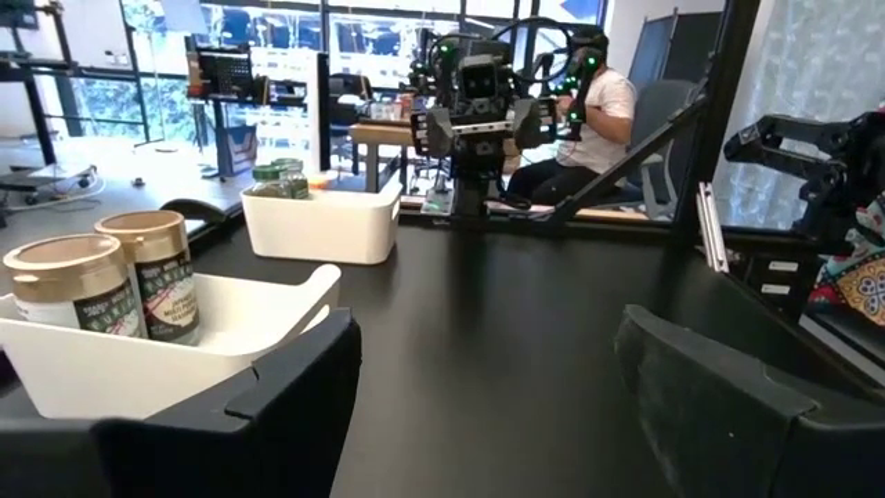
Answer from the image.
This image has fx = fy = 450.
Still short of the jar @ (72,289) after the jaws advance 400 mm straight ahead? no
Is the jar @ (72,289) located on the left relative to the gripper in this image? yes
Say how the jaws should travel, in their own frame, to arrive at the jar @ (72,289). left 246 mm, down 61 mm, forward 156 mm
